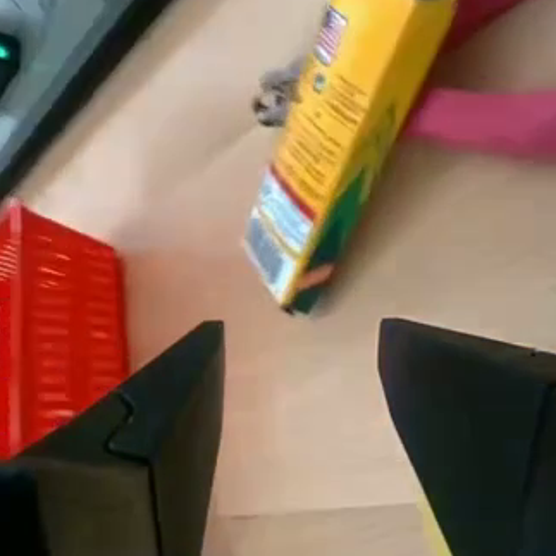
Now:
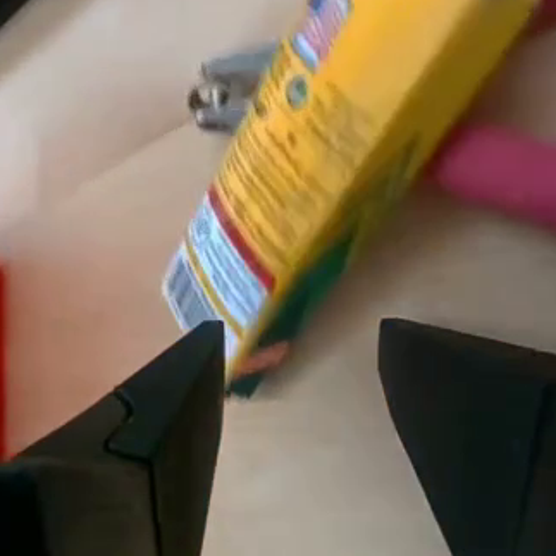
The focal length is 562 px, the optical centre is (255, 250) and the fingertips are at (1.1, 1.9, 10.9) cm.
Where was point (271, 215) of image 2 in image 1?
[310, 169]
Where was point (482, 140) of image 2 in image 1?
[438, 96]
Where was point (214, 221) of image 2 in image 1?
[273, 184]
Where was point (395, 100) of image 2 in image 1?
[375, 79]
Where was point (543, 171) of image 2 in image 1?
[477, 109]
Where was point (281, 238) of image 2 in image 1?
[317, 183]
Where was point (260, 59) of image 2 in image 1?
[300, 67]
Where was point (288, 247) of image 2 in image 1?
[322, 188]
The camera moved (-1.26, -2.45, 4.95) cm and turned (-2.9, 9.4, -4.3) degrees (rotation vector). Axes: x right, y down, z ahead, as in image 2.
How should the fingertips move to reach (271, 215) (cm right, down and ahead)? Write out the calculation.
Same point in image 1: (310, 169)
Lens distortion: small
With the camera's turn undone = (310, 169) rotated by (2.9, -9.4, 4.3) degrees = (225, 141)
Parallax in y = 141 - 215 = -74 px
Pixels from centre = 141 - 250 = -109 px
Depth = (focal length · move down - pixels from centre · move ahead) / parallax = (562 · (-2.45) - (-109) · 4.95) / (-74) = (-1376.9 - (-539.55)) / (-74) = -837.35 / (-74) = 11.3 cm
Right of the camera = (x - centre x) · depth / focal length = (271 - 255) · 11.3 / 562 = 0.3 cm
Down from the camera = (y - centre y) · depth / focal length = (215 - 250) · 11.3 / 562 = -0.7 cm
From the fingertips = (right, down, depth) - fingertips = (0.3, -0.7, 11.3) - (1.1, 1.9, 10.9) = (-0.8, -2.6, 0.4) cm
Would the fingertips close on that exact spot? no
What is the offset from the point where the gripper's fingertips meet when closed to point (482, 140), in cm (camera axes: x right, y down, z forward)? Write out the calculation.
Same point in image 1: (438, 96)
Lens distortion: small
With the camera's turn undone = (438, 96) rotated by (2.9, -9.4, 4.3) degrees = (354, 82)
Parallax in x = 354 - 482 = -128 px
Pixels from centre = 354 - 255 = 99 px
Depth = (focal length · move right - pixels from centre · move ahead) / parallax = (562 · (-1.26) - 99 · 4.95) / (-128) = (-708.12 - 490.05) / (-128) = -1198.17 / (-128) = 9.4 cm
Right of the camera = (x - centre x) · depth / focal length = (482 - 255) · 9.4 / 562 = 3.8 cm
Down from the camera = (y - centre y) · depth / focal length = (140 - 250) · 9.4 / 562 = -1.8 cm
From the fingertips = (right, down, depth) - fingertips = (3.8, -1.8, 9.4) - (1.1, 1.9, 10.9) = (2.7, -3.7, -1.5) cm
Would the fingertips close on that exact spot? no
